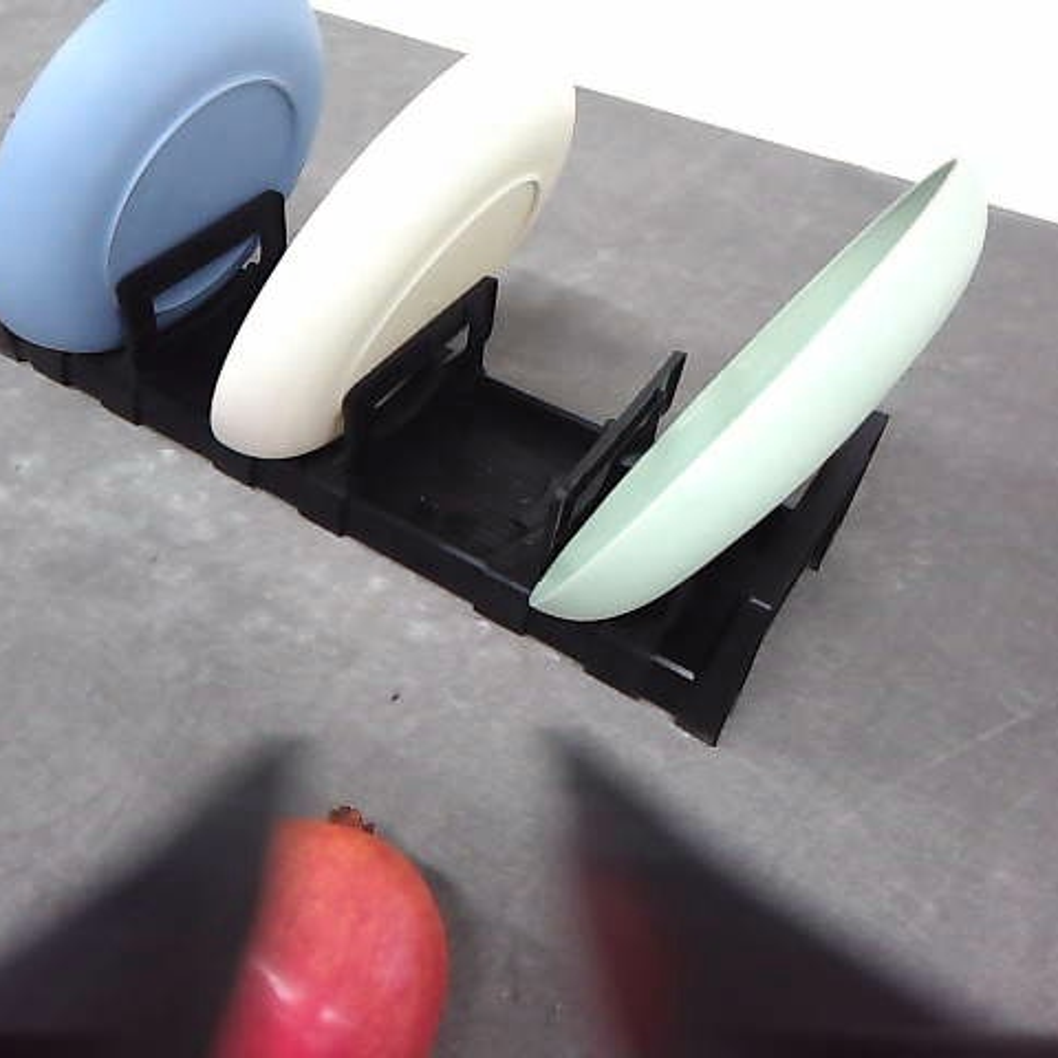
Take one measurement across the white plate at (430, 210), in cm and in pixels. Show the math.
Physical span ≈ 17.2 cm
Edge pixels: (223, 441), (550, 77)
Span in the image = √((550 - 223)² + (441 - 77)²) = 489 px
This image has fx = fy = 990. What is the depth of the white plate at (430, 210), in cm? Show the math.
Distance from the camera = focal length · physical span / span in the image = 990 · 17.2 / 489 = 34.8 cm
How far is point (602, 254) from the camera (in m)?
0.593
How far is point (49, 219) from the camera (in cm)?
37.9
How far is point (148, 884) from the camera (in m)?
0.087
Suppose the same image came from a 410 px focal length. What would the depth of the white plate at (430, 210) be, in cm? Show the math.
Distance from the camera = focal length · physical span / span in the image = 410 · 17.2 / 489 = 14.4 cm
